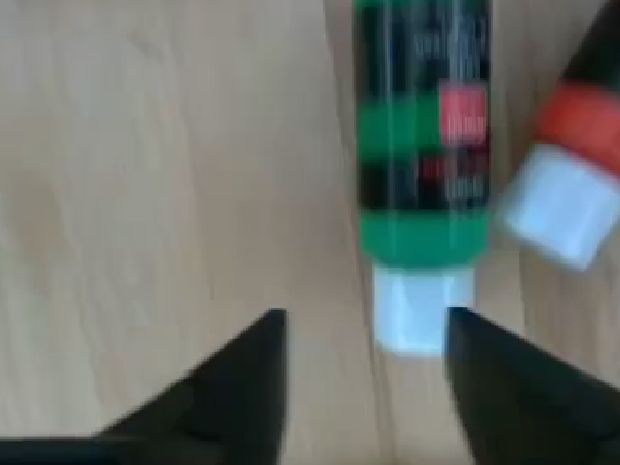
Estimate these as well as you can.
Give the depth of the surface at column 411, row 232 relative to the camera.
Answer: The surface at column 411, row 232 is at a depth of 128 millimetres.
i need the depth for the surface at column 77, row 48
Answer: In camera coordinates, the surface at column 77, row 48 has a depth of 163 millimetres.
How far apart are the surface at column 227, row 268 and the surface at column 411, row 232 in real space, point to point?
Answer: Between the surface at column 227, row 268 and the surface at column 411, row 232, the distance is 66 millimetres.
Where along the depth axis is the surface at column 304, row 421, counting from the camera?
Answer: In this image, the depth of the surface at column 304, row 421 is roughly 174 millimetres.
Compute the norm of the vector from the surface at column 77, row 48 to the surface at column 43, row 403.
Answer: Going straight from the surface at column 77, row 48 to the surface at column 43, row 403 covers 122 millimetres.
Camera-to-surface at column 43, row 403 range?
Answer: The distance from the camera to the surface at column 43, row 403 is 186 millimetres.
